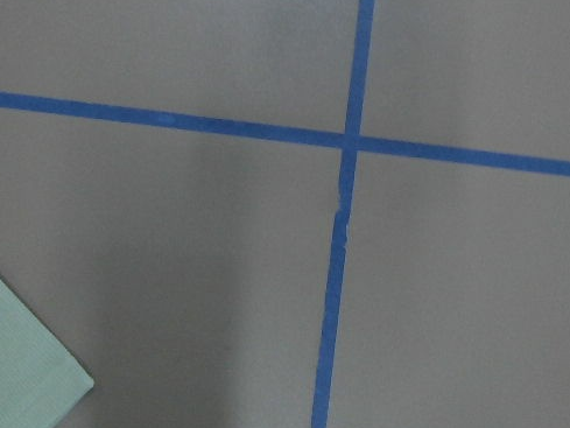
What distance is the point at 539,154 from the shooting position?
35.4cm

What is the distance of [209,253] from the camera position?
361 mm

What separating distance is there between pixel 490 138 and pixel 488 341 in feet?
0.441

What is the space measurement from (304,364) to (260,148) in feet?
0.477

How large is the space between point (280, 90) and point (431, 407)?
232mm

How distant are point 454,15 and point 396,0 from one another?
1.57 inches

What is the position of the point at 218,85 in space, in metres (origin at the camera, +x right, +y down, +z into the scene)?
(-0.044, -0.086, 0.357)

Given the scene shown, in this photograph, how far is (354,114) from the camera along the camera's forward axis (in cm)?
35.6

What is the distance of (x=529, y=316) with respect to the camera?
356mm

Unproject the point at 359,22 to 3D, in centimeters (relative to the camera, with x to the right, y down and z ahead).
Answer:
(5.0, -12.9, 35.6)

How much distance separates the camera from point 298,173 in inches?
14.11

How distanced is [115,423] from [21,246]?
0.133 meters

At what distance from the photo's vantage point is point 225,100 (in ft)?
1.172

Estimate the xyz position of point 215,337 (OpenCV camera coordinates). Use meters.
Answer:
(-0.046, 0.081, 0.362)

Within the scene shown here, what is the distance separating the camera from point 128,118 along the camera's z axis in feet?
1.180

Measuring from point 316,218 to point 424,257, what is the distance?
0.076m

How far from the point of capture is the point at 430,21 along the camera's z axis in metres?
0.354

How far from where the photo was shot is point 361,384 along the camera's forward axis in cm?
35.7
